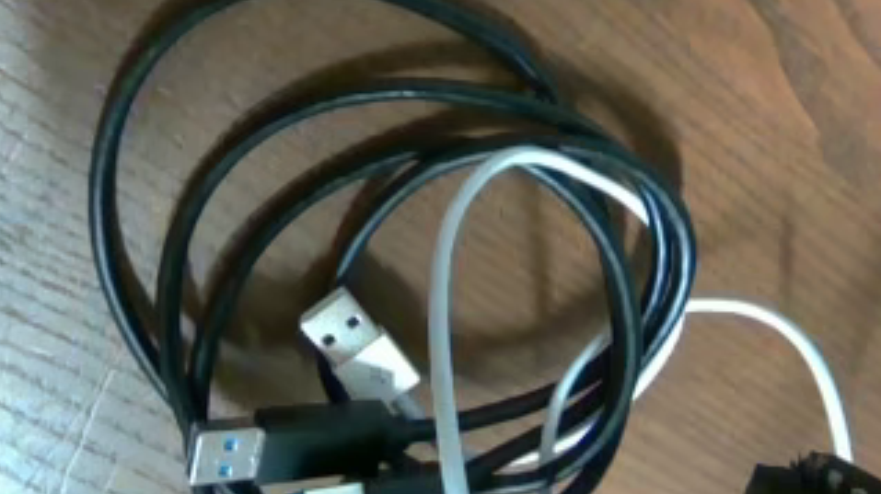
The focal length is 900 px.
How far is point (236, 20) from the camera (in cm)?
16.6
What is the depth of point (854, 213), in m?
0.22
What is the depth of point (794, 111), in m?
0.20
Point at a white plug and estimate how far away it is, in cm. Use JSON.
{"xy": [365, 357], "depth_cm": 19.6}
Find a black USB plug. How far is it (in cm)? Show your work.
Location: (302, 440)
Endpoints: (192, 451), (410, 434)
Size in pixels = sqrt((410 - 192)^2 + (451 - 434)^2) = 219 px
Real size ≈ 4.7 cm
Depth = focal length * real size / size in pixels = 900 * 4.7 / 219 = 19.3 cm
